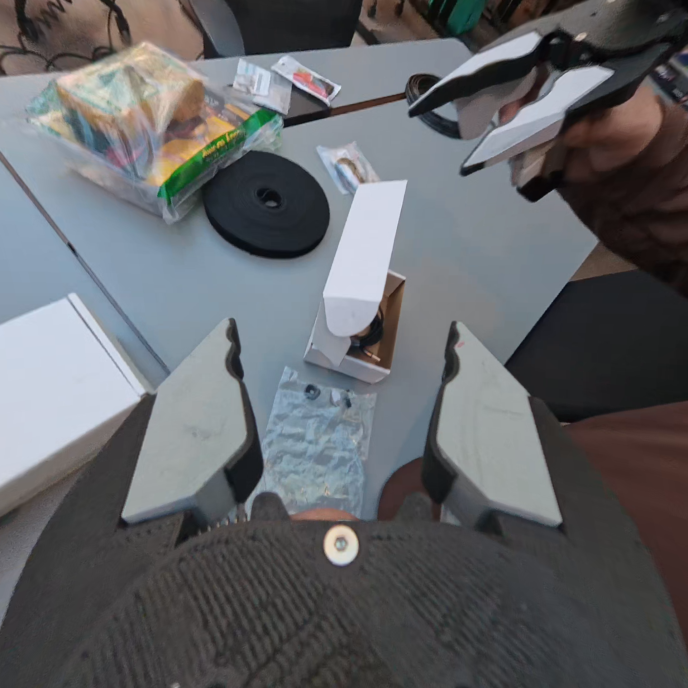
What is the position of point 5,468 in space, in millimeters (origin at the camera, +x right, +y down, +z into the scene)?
(-225, 82, 192)

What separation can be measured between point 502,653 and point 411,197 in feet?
2.10

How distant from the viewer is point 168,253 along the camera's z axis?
375 mm

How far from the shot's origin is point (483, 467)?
0.07 meters

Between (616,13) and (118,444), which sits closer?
(118,444)

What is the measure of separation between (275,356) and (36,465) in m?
0.23

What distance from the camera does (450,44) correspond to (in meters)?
0.89

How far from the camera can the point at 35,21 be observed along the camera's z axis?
51.32 inches

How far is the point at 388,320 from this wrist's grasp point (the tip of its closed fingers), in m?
0.29

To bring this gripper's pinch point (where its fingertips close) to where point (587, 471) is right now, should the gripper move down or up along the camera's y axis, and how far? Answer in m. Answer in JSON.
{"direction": "down", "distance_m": 0.044}

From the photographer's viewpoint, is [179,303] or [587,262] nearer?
[179,303]

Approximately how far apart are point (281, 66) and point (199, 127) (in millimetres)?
320

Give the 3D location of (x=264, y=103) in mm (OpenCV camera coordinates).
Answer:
(-143, -436, 523)

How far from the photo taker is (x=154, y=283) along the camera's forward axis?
0.36 m

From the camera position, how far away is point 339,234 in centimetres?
48.3

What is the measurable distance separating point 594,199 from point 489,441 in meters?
0.35

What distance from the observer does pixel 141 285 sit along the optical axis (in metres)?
0.35

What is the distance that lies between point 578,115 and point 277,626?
29.0cm

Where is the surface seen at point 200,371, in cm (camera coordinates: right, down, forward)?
(-4.7, 0.9, 9.4)

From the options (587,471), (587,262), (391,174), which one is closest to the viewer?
(587,471)

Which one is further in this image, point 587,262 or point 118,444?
point 587,262

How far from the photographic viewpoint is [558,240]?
2.314ft

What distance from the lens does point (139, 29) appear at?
149.3 centimetres

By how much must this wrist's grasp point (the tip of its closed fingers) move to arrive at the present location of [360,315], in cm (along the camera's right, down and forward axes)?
(1.4, -0.9, 8.9)

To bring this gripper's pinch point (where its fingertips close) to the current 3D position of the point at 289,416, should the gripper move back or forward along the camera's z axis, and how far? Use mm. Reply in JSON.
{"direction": "forward", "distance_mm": 201}

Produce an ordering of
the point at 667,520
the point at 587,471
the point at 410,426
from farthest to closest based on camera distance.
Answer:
1. the point at 410,426
2. the point at 667,520
3. the point at 587,471
